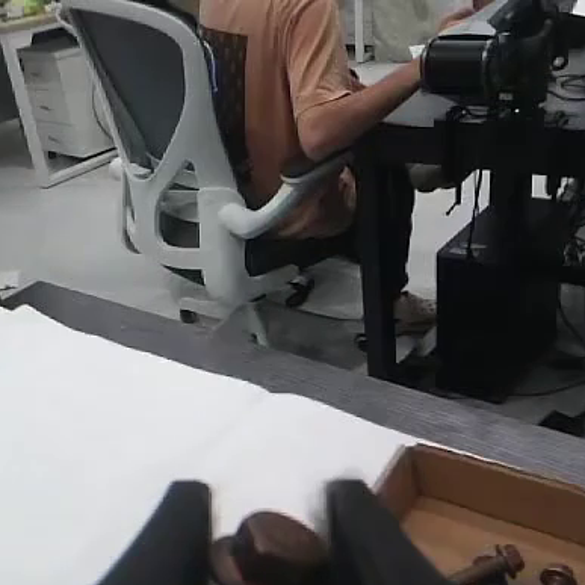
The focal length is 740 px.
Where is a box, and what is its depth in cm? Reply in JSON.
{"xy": [458, 505], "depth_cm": 51.2}
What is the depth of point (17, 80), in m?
3.483
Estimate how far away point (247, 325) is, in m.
2.035
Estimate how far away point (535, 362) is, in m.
1.880
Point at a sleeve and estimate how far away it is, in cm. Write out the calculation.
Position in the image: (318, 71)
Opposite edges: (286, 61), (345, 49)
Size in pixels = √((345 - 286)² + (61 - 49)²) = 60 px
Physical size ≈ 11.3 cm
Distance from the camera = focal length · physical size / size in pixels = 740 · 11.3 / 60 = 139.4 cm
